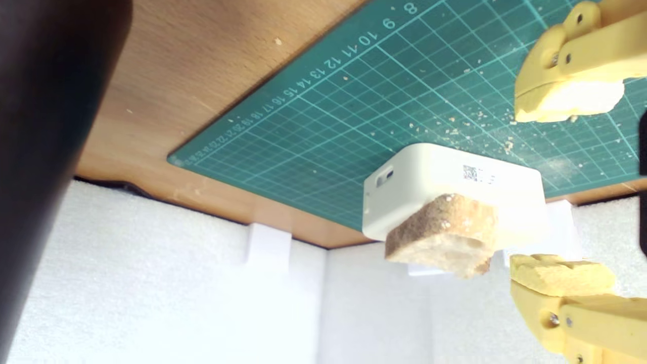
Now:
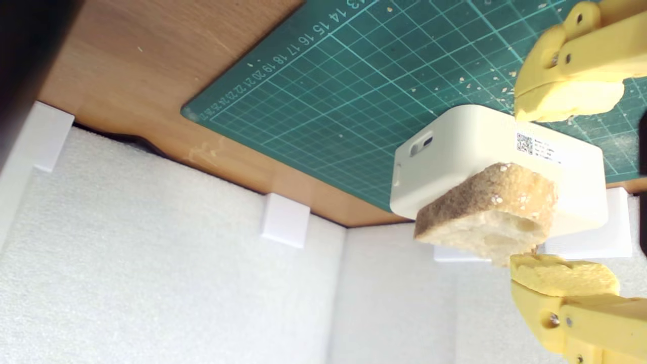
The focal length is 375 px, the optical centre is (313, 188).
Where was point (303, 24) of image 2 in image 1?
[275, 89]
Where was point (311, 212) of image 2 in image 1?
[293, 238]
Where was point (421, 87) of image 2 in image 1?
[379, 131]
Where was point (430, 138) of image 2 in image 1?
[391, 172]
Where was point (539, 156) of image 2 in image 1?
[483, 182]
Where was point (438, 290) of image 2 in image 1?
[414, 302]
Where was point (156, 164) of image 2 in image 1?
[143, 205]
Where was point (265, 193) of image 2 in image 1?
[247, 223]
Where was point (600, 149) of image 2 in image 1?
[538, 171]
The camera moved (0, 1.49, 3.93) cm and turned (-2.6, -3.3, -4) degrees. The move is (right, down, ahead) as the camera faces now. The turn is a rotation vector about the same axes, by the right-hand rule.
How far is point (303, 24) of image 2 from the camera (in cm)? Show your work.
In image 1: (275, 89)
Lens distortion: small
Corrected for the turn = (275, 89) rotated by (2.6, 3.3, 4) degrees = (304, 69)
Shift in y = 69 - 24 = 45 px
Pixels from centre = 69 - 188 = -119 px
Depth = (focal length · move down - pixels from centre · move ahead) / shift = (375 · 1.49 - (-119) · 3.93) / 45 = (558.75 - (-467.67)) / 45 = 1026.42 / 45 = 22.8 cm
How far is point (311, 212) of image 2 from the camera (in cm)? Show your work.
In image 1: (293, 238)
Lens distortion: small
Corrected for the turn = (293, 238) rotated by (2.6, 3.3, 4) degrees = (312, 220)
Shift in y = 220 - 212 = 8 px, too small to triangulate
Estimated depth ≈ 60.5 cm
